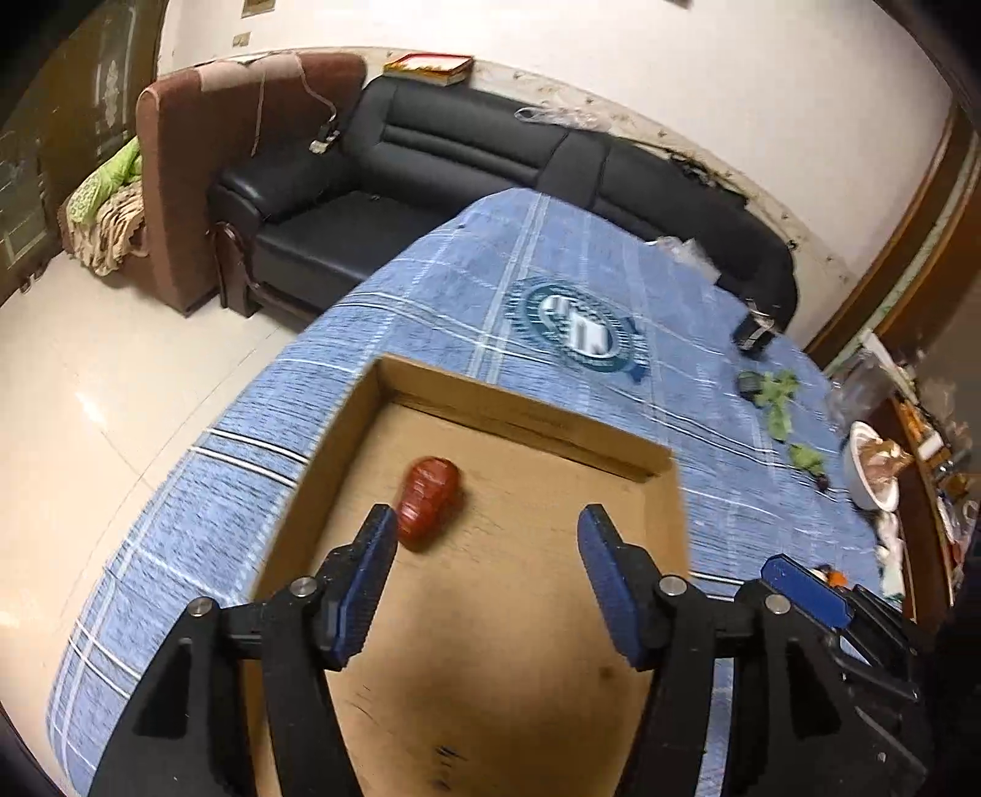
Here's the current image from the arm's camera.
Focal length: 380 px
the large wrinkled red date near x=430, y=485 span across	0.9 inches
viewer distance to the large wrinkled red date near x=430, y=485	7.1 inches
distance the cardboard box near x=488, y=682 to the large wrinkled red date near x=430, y=485	4.1 inches
